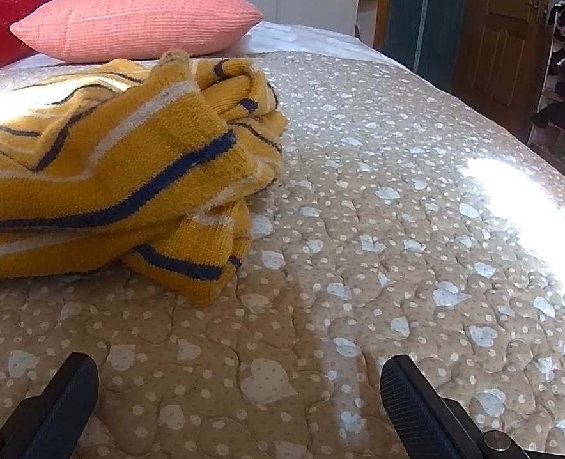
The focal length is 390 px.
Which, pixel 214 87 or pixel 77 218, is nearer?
pixel 77 218

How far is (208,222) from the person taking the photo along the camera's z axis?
0.14 meters

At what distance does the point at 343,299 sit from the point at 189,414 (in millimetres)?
77

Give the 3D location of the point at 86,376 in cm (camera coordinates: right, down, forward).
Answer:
(-5.4, 4.1, 9.4)

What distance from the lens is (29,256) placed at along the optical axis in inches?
5.01

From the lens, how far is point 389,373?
10.7 centimetres

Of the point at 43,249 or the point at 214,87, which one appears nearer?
the point at 43,249

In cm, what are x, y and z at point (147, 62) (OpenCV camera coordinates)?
(-20.9, -27.1, 56.2)

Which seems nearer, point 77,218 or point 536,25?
point 77,218

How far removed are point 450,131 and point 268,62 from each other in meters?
0.32

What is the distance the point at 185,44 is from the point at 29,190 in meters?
0.52

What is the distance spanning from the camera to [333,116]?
0.36 meters

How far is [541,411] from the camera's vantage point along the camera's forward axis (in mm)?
111

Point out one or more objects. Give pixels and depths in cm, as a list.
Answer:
- crumpled yellow striped sweater (93, 172): 11.7 cm

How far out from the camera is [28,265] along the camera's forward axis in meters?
0.13

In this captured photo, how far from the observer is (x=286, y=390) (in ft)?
0.39

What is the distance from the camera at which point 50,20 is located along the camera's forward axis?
1.550 feet

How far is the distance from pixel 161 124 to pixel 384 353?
0.351 ft
